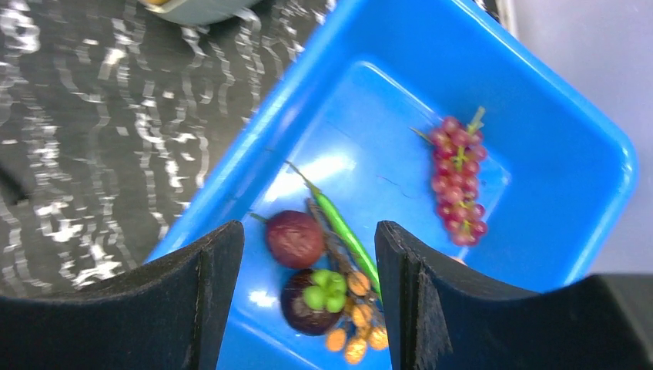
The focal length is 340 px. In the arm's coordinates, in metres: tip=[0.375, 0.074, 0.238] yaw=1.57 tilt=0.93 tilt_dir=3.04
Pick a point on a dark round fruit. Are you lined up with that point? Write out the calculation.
Dark round fruit: pixel (311, 321)
Going straight down, the gripper lands at: (290, 213)
Error right in the picture: about 0.019 m
Error up in the picture: about -0.101 m
Picture right, in the arm's axes = (cos(yaw), sin(yaw)) = (cos(1.57), sin(1.57)) = (0.001, 1.000)
Picture up, in the arm's axes = (-sin(yaw), cos(yaw)) = (-1.000, 0.001)
Move = error right * picture right + error up * picture up = 0.019 * (0.001, 1.000) + (-0.101) * (-1.000, 0.001) = (0.101, 0.019) m
Goal = tip + move = (0.375, 0.074) + (0.101, 0.019) = (0.476, 0.093) m
Length of the move = sqrt(0.101^2 + 0.019^2) = 0.103 m
Lined up (within 0.02 m)? 0.103 >= 0.02, so no
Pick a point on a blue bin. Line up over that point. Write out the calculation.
Blue bin: pixel (409, 61)
Going straight down, the gripper lands at: (290, 213)
Error right in the picture: about 0.126 m
Error up in the picture: about 0.159 m
Picture right, in the arm's axes = (cos(yaw), sin(yaw)) = (cos(1.57), sin(1.57)) = (0.001, 1.000)
Picture up, in the arm's axes = (-sin(yaw), cos(yaw)) = (-1.000, 0.001)
Move = error right * picture right + error up * picture up = 0.126 * (0.001, 1.000) + 0.159 * (-1.000, 0.001) = (-0.159, 0.126) m
Goal = tip + move = (0.375, 0.074) + (-0.159, 0.126) = (0.216, 0.200) m
Length of the move = sqrt((-0.159)^2 + 0.126^2) = 0.203 m
Lined up to begin with (within 0.02 m)? 0.203 >= 0.02, so no
